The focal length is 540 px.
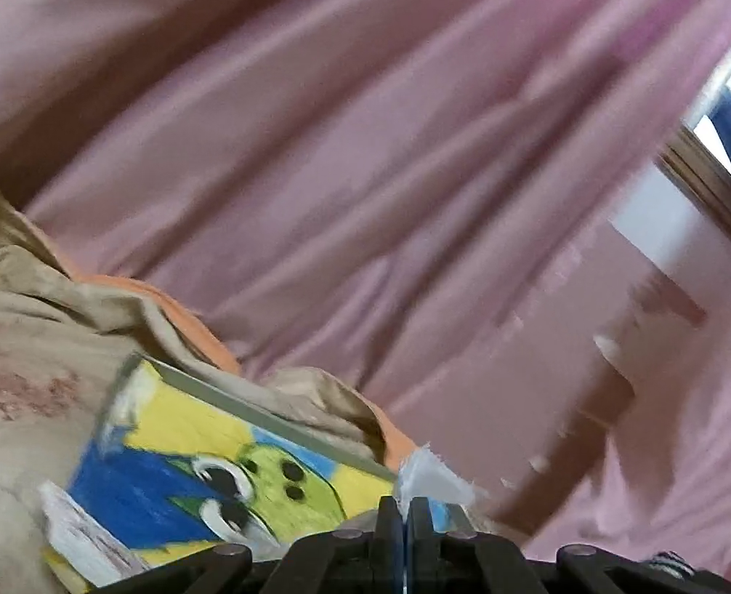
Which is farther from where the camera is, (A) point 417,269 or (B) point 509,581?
(A) point 417,269

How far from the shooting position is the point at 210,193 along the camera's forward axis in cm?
47.1

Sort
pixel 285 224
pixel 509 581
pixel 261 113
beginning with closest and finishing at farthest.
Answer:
pixel 509 581 < pixel 261 113 < pixel 285 224

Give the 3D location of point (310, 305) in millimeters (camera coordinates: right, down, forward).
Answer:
(-56, 8, 554)

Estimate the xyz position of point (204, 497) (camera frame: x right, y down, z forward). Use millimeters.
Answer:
(-118, 140, 359)

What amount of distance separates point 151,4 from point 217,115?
121 mm

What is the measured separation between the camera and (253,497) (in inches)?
15.46

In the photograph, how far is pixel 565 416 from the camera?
0.71 metres

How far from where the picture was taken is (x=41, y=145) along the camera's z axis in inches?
15.13

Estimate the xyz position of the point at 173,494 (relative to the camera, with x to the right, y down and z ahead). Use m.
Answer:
(-0.135, 0.131, 0.342)

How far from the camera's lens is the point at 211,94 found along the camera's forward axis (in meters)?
0.41

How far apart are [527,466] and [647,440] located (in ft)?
0.63

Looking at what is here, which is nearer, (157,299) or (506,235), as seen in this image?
(157,299)

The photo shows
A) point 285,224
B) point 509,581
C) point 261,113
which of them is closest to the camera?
point 509,581

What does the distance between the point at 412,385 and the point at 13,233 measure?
44.9 cm

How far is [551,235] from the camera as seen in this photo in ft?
1.94

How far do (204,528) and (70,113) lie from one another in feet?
1.12

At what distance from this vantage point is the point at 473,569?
0.298ft

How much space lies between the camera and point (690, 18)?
52.1 cm

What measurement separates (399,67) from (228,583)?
0.57 metres

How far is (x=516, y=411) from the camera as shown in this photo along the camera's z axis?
70.2cm

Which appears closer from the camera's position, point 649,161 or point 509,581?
point 509,581

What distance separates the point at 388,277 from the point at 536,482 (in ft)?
1.21
